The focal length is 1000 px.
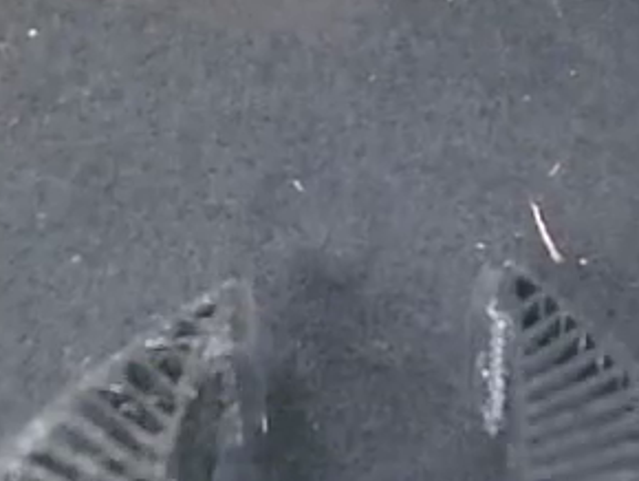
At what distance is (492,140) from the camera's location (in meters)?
0.141

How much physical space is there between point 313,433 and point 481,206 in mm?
39

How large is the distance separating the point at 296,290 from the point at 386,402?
20mm

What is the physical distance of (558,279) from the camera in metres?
0.143

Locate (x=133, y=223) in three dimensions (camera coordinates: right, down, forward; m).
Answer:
(-0.025, -0.002, 0.134)

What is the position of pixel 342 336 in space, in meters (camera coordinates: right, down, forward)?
(0.003, 0.013, 0.138)

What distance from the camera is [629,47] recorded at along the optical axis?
0.144 meters

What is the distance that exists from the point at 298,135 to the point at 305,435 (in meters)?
0.040

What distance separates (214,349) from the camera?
0.118 m

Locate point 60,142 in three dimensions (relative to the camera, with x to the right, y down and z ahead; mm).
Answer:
(-34, -13, 132)

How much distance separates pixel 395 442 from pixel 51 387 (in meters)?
0.046

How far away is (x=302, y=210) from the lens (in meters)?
0.137

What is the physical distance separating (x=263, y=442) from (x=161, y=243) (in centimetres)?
3.0

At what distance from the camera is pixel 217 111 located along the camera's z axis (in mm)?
135

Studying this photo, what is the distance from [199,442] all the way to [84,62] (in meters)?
0.053

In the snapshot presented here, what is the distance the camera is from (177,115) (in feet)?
0.440

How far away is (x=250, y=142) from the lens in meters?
0.136

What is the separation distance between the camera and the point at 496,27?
0.462 feet
